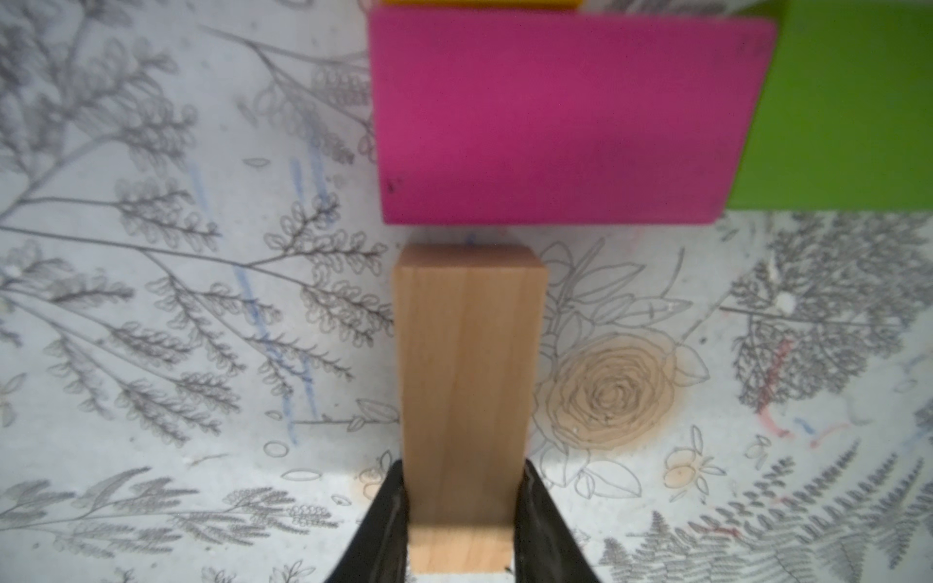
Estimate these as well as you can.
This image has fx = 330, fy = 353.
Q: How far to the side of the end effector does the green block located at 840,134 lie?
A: Right 6.4 cm.
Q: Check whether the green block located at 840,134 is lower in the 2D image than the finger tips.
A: No.
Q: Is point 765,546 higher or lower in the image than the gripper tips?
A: Lower.
